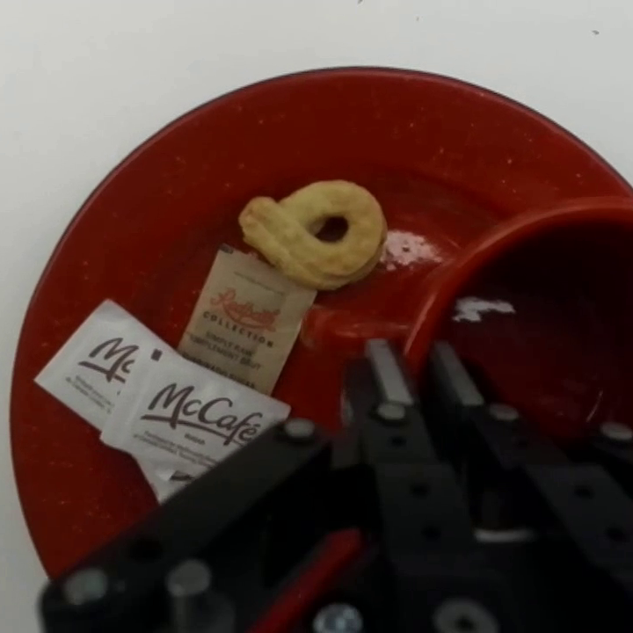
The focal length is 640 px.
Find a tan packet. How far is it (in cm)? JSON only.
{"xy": [253, 304], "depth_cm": 25.0}
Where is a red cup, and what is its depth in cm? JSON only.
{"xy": [608, 313], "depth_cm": 20.9}
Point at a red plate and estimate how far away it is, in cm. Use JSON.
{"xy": [460, 159], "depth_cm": 23.9}
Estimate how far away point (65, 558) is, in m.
0.242
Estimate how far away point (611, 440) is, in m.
0.119
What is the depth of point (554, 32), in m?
0.248
